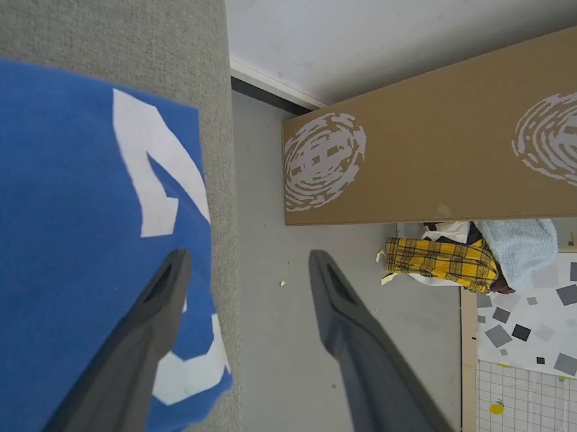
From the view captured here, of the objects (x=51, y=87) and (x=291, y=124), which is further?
(x=291, y=124)

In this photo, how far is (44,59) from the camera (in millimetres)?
109

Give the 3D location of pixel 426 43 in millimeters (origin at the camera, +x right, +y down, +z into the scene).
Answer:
(226, -286, 555)

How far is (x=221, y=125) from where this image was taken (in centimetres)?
18.8

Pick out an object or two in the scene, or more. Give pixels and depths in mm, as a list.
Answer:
- floor [264, 348]: 675 mm

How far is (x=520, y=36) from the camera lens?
545 mm

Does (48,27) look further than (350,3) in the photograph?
No

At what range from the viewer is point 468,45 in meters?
0.57

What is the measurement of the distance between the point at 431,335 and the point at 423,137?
3.486 ft

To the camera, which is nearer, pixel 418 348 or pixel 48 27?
pixel 48 27

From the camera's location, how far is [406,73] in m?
0.65

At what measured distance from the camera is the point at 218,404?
0.17 m

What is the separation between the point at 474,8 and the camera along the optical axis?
1.564 ft

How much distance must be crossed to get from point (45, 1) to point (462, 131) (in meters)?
0.54

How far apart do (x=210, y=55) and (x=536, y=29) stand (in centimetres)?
58.1

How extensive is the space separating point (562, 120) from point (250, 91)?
497 millimetres

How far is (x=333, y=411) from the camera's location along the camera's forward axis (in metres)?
0.86

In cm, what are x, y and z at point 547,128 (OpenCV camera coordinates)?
(33.7, -11.5, 45.2)
